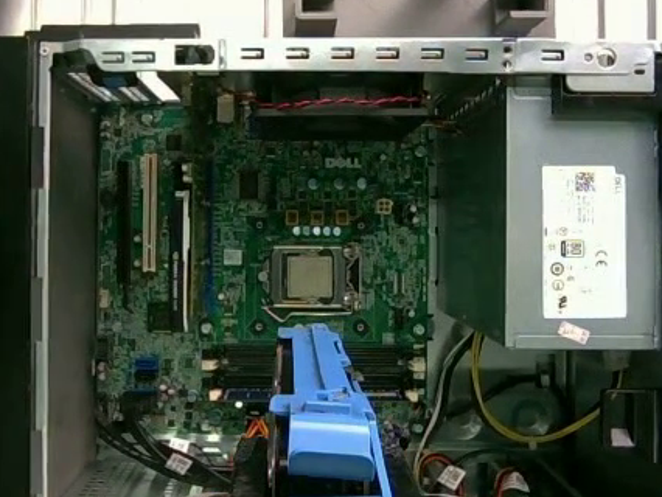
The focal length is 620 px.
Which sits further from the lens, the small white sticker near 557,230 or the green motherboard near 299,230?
The farther one is the green motherboard.

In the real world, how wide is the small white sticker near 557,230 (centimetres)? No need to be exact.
My estimate is 4 centimetres.

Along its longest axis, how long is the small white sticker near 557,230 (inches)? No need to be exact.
I'd say 3 inches.

